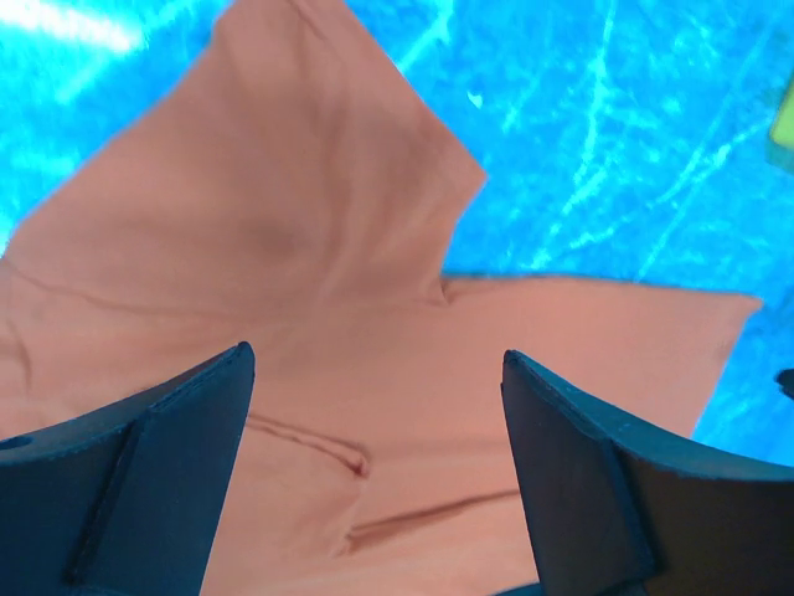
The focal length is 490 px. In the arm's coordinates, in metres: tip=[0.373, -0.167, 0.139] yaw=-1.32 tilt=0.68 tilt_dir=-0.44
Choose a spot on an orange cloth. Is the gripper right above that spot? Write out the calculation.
Orange cloth: pixel (277, 210)
Going straight down, the gripper lands at: (277, 256)
Offset right in the image ≈ 0.002 m
Offset up in the image ≈ 0.023 m
Image right, in the arm's axes = (cos(yaw), sin(yaw)) = (cos(-1.32), sin(-1.32)) = (0.248, -0.969)
Image up, in the arm's axes = (-sin(yaw), cos(yaw)) = (0.969, 0.248)
Move = offset right × image right + offset up × image up = 0.002 × (0.248, -0.969) + 0.023 × (0.969, 0.248) = (0.023, 0.004) m
Target = tip + move = (0.373, -0.167) + (0.023, 0.004) = (0.396, -0.163) m
Length of the move = √(0.023² + 0.004²) = 0.023 m
Lined up (within 0.02 m)? 0.023 ≥ 0.02, so no
